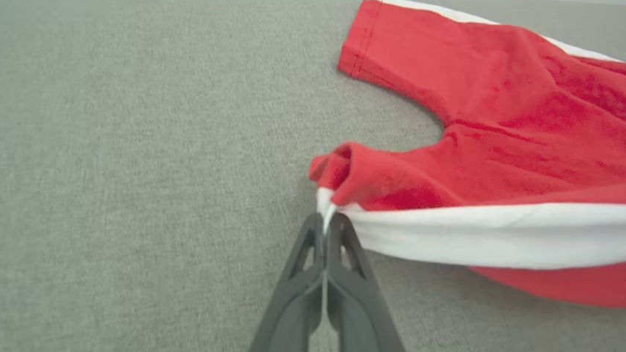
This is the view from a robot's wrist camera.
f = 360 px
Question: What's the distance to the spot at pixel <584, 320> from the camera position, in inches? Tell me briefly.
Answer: 7.0 inches.

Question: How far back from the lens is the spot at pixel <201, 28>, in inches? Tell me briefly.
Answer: Around 10.8 inches.

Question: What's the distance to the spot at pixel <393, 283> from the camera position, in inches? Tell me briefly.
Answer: 6.8 inches or so.

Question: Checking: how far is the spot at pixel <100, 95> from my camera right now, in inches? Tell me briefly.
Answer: Its depth is about 8.7 inches.

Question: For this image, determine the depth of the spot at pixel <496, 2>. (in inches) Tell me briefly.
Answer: Close to 15.7 inches.

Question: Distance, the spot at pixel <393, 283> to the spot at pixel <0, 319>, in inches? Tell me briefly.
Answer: I'd say 6.7 inches.

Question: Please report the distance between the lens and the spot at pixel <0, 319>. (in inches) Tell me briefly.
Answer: 5.7 inches.

